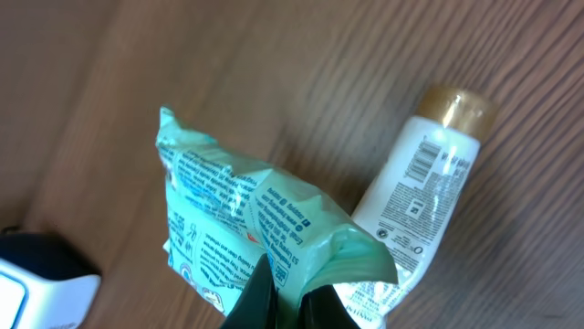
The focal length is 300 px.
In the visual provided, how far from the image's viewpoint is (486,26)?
8.74 inches

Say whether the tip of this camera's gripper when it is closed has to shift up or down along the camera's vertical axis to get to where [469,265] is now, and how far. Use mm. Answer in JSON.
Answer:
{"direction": "down", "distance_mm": 44}

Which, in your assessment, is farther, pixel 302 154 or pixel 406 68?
pixel 302 154

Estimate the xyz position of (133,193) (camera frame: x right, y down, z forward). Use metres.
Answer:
(-0.178, 0.035, 0.337)

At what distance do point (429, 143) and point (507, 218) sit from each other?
9.3 centimetres

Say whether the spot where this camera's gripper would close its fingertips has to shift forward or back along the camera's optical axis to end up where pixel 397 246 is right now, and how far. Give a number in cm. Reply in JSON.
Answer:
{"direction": "forward", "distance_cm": 11.4}

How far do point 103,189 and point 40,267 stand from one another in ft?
0.334

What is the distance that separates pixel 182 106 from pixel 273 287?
0.915 feet

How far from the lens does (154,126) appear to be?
1.074 feet

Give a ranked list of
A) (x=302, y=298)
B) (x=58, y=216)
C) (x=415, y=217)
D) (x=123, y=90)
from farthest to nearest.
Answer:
1. (x=58, y=216)
2. (x=123, y=90)
3. (x=415, y=217)
4. (x=302, y=298)

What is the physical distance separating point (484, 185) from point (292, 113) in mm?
166

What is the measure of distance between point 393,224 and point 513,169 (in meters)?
0.100

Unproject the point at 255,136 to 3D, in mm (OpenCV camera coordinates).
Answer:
(-32, -25, 286)

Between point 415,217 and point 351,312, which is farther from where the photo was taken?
point 351,312

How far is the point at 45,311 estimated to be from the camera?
1.036 feet

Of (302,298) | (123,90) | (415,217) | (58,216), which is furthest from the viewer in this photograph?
(58,216)

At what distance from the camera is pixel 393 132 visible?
245mm

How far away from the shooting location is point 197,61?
0.308m

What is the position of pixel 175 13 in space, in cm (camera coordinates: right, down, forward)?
(-12.3, -16.1, 31.7)

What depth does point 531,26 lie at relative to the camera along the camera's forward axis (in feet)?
0.698

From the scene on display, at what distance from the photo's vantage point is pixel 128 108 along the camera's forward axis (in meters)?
0.340

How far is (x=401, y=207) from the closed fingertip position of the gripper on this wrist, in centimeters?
13.2

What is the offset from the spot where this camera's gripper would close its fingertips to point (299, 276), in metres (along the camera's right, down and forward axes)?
(0.003, -0.008, -0.023)

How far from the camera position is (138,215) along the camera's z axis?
0.335 metres

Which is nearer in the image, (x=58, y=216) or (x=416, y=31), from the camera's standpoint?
(x=416, y=31)

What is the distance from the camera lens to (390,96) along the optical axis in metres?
0.245

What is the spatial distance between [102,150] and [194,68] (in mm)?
157
